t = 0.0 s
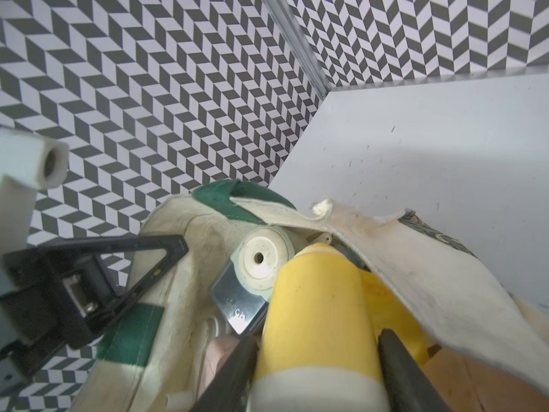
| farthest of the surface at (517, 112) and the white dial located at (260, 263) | the surface at (517, 112) |
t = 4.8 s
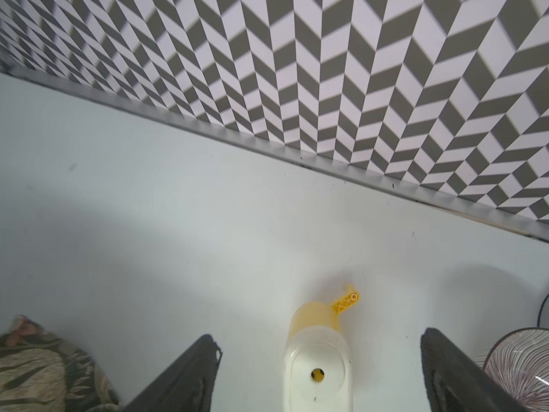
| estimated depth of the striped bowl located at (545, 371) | 7.2 inches |
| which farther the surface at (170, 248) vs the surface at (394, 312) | the surface at (170, 248) |
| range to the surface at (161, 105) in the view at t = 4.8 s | 14.7 inches |
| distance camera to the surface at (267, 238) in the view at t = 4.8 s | 10.9 inches |
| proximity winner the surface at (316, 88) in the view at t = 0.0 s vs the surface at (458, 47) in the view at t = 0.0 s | the surface at (458, 47) in the view at t = 0.0 s |
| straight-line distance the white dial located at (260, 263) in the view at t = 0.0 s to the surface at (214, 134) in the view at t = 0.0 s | 16.8 inches |
